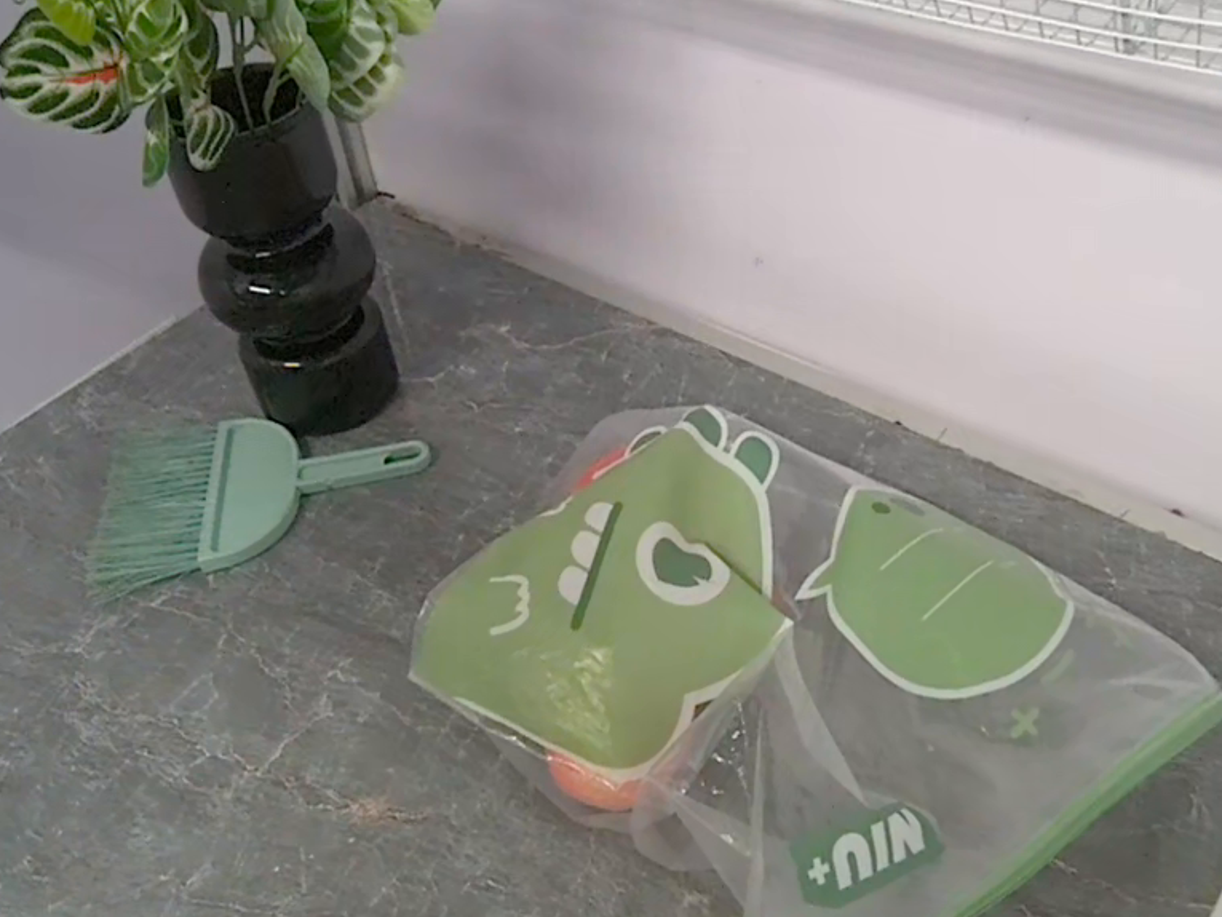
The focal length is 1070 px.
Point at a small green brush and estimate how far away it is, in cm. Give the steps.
Position in the image: (202, 499)
Endpoints: (100, 521), (423, 443)
Apparent size = sqrt((423 - 100)^2 + (521 - 443)^2) = 332 px
Real size: about 19.5 cm
Distance from the camera = focal length * real size / apparent size = 1070 * 19.5 / 332 = 62.8 cm
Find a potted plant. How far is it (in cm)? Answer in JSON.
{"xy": [237, 18], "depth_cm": 51.2}
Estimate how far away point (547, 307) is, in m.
0.758
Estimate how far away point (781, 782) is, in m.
0.388
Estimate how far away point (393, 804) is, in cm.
50.4
